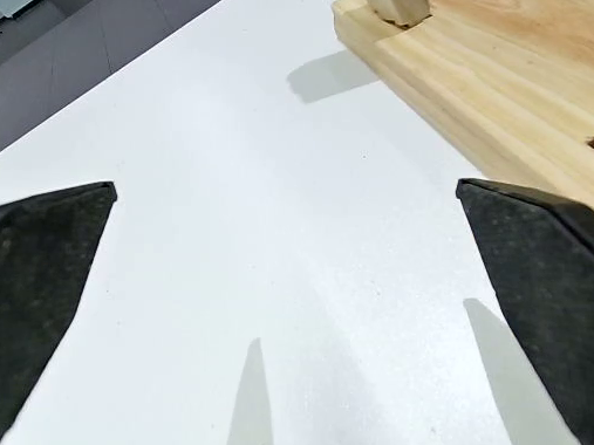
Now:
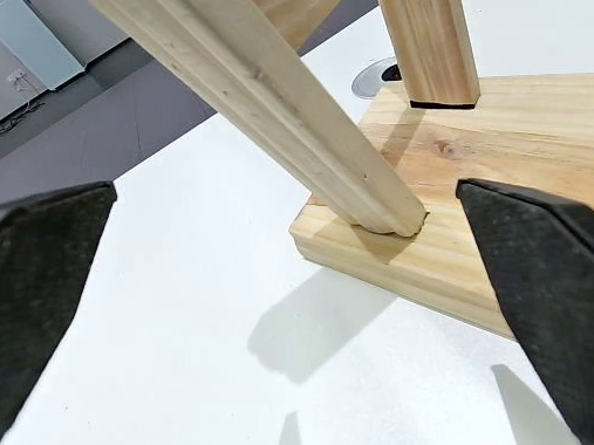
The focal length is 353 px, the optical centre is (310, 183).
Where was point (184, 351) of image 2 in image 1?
[198, 230]
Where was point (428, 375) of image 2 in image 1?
[445, 223]
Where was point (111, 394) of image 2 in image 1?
[128, 271]
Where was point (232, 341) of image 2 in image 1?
[247, 217]
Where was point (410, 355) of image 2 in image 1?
[428, 210]
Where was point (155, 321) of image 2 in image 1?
[164, 209]
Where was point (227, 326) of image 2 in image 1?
[241, 205]
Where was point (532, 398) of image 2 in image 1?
hidden
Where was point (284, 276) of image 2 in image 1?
[294, 159]
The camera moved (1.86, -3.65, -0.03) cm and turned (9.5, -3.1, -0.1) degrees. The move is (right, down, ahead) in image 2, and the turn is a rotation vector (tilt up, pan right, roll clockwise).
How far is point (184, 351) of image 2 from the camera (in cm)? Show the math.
Match in image 1: (198, 230)
Lens distortion: small
With the camera's turn undone = (198, 230) rotated by (-9.5, 3.1, 0.1) degrees = (215, 290)
Disparity in y = 290 − 351 = -61 px
Pixels from centre = 290 − 183 = 107 px
Depth = (focal length × move down − pixels from centre × move ahead) / disparity = (353 × (-3.65) − 107 × (-0.03)) / (-61) = (-1288.45 − (-3.21)) / (-61) = -1285.24 / (-61) = 21.1 cm
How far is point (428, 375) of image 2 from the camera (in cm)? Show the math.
Match in image 1: (445, 223)
Lens distortion: small
With the camera's turn undone = (445, 223) rotated by (-9.5, 3.1, 0.1) degrees = (472, 286)
Disparity in y = 286 − 375 = -89 px
Pixels from centre = 286 − 183 = 103 px
Depth = (focal length × move down − pixels from centre × move ahead) / disparity = (353 × (-3.65) − 103 × (-0.03)) / (-89) = (-1288.45 − (-3.09)) / (-89) = -1285.36 / (-89) = 14.4 cm
